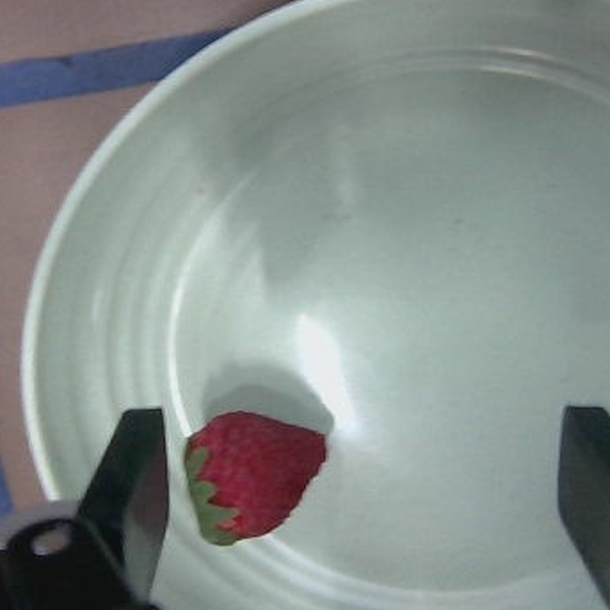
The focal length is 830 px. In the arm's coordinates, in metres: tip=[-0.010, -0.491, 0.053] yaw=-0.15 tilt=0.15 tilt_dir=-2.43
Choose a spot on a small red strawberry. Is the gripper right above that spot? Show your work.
Small red strawberry: pixel (251, 465)
Spot straight below the gripper: (373, 335)
Error right in the image ≈ -0.029 m
Error up in the image ≈ -0.025 m
Image right, in the arm's axes = (cos(yaw), sin(yaw)) = (cos(-0.15), sin(-0.15)) = (0.989, -0.149)
Image up, in the arm's axes = (-sin(yaw), cos(yaw)) = (0.149, 0.989)
Move = error right · image right + error up · image up = -0.029 · (0.989, -0.149) + (-0.025) · (0.149, 0.989) = (-0.032, -0.020) m
Target = tip + move = (-0.010, -0.491) + (-0.032, -0.020) = (-0.042, -0.511) m
Length of the move = √((-0.032)² + (-0.020)²) = 0.038 m
Lined up (within 0.02 m)? 0.038 ≥ 0.02, so no
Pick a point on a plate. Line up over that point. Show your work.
Plate: pixel (441, 207)
Spot straight below the gripper: (373, 335)
Error right in the image ≈ 0.015 m
Error up in the image ≈ 0.034 m
Image right, in the arm's axes = (cos(yaw), sin(yaw)) = (cos(-0.15), sin(-0.15)) = (0.989, -0.149)
Image up, in the arm's axes = (-sin(yaw), cos(yaw)) = (0.149, 0.989)
Move = error right · image right + error up · image up = 0.015 · (0.989, -0.149) + 0.034 · (0.149, 0.989) = (0.020, 0.031) m
Target = tip + move = (-0.010, -0.491) + (0.020, 0.031) = (0.010, -0.460) m
Length of the move = √(0.020² + 0.031²) = 0.037 m
Lined up before moving (within 0.02 m)? 0.037 ≥ 0.02, so no
